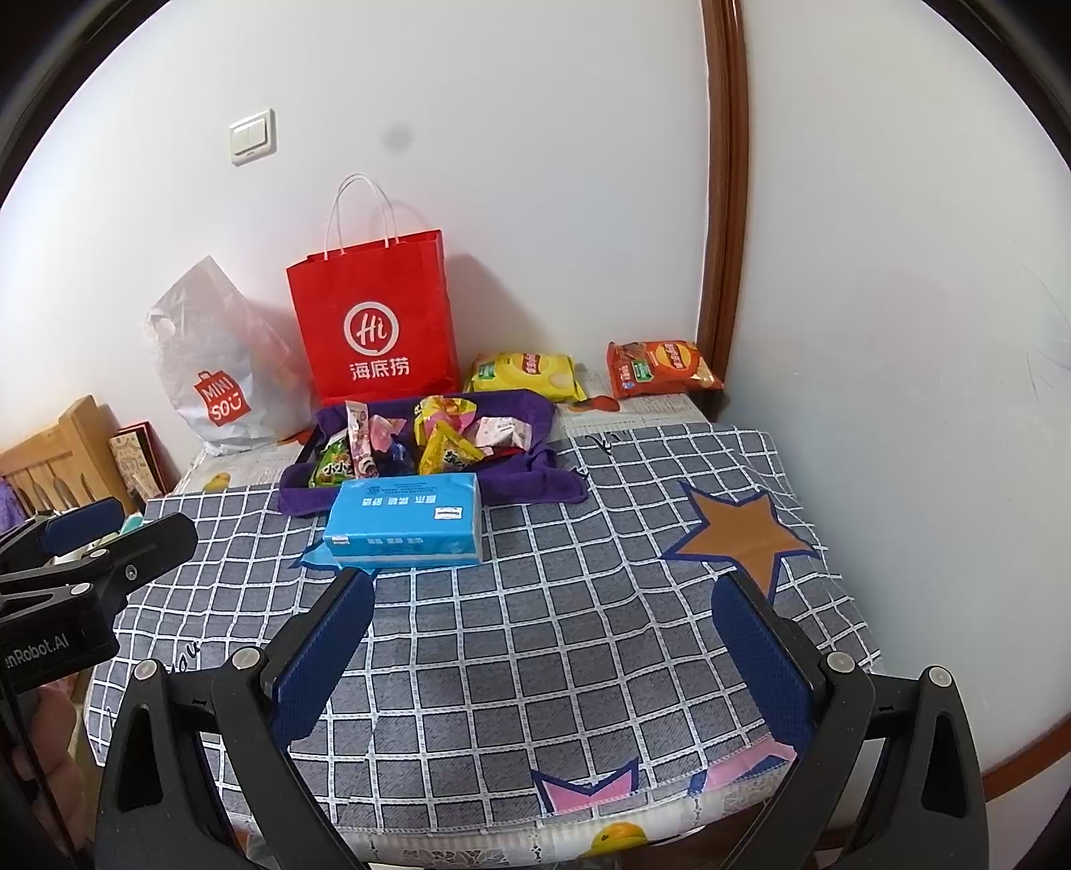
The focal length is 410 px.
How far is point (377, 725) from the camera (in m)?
0.261
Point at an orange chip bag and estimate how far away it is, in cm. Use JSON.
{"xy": [662, 369], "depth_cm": 66.9}
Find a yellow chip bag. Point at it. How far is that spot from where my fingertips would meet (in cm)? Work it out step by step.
Where the fingertips would meet: at (547, 569), depth ≈ 12.9 cm
Yellow chip bag: at (523, 372), depth ≈ 64.6 cm
Ahead = object depth - fingertip depth = 64.6 - 12.9 = 51.7 cm
Right of the fingertips ≈ -3.4 cm
Down from the fingertips ≈ -16.8 cm
Distance = √(ahead² + right² + down²) = √(51.7² + (-3.4)² + (-16.8)²) = 54.5 cm
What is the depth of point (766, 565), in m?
0.375
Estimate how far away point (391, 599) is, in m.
0.364
